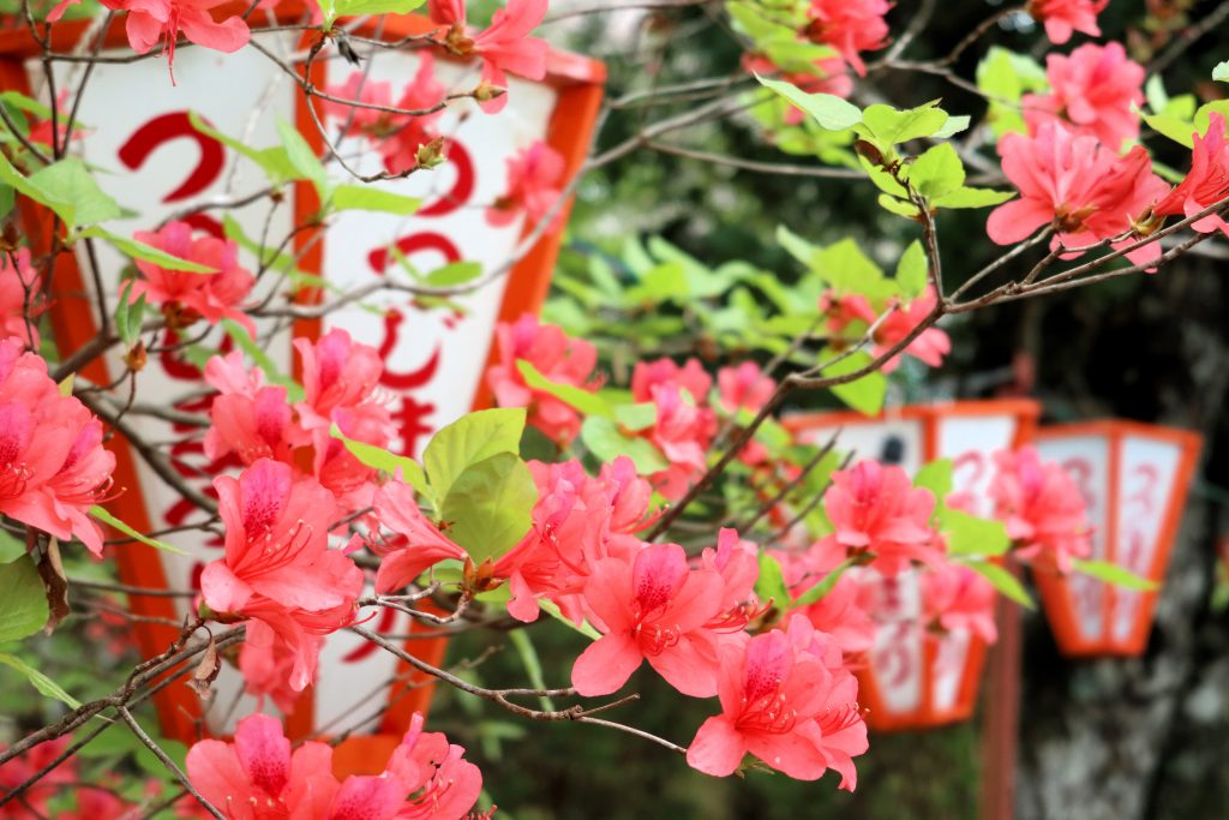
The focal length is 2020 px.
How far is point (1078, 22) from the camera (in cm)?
217.6
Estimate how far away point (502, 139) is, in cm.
218.6
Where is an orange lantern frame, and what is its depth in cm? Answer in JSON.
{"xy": [929, 647], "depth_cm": 312.9}
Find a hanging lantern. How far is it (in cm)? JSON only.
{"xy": [903, 633], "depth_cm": 306.0}
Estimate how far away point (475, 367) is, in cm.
221.6
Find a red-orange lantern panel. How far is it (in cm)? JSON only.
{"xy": [1121, 528], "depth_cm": 353.0}
